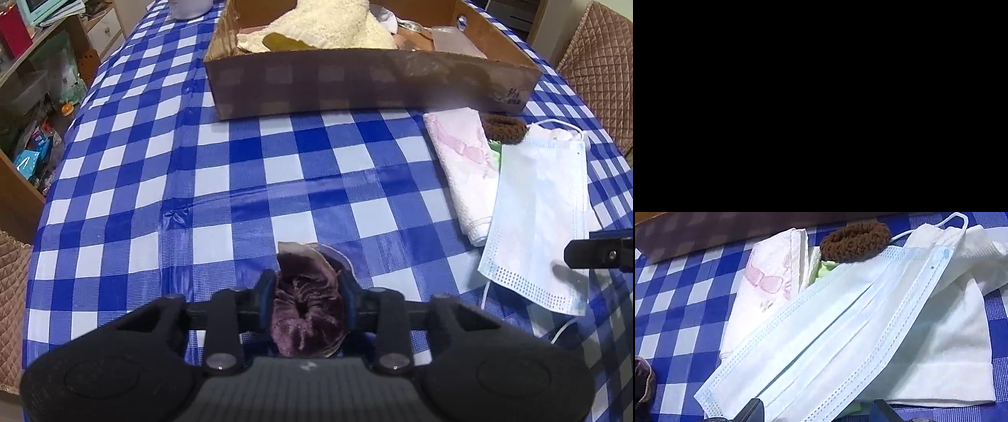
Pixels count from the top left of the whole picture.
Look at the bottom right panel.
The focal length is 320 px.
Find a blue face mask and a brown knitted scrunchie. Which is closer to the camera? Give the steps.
Blue face mask: pixel (838, 315), depth: about 20.5 cm
Brown knitted scrunchie: pixel (855, 241), depth: about 23.2 cm
Compare the depths: 20.5 < 23.2
Closer: blue face mask
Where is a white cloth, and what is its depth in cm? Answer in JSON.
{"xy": [945, 350], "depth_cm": 17.6}
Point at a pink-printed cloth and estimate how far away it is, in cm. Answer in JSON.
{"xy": [770, 277], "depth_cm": 24.0}
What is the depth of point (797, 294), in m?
0.228
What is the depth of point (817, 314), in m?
0.212
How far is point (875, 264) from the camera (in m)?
0.221
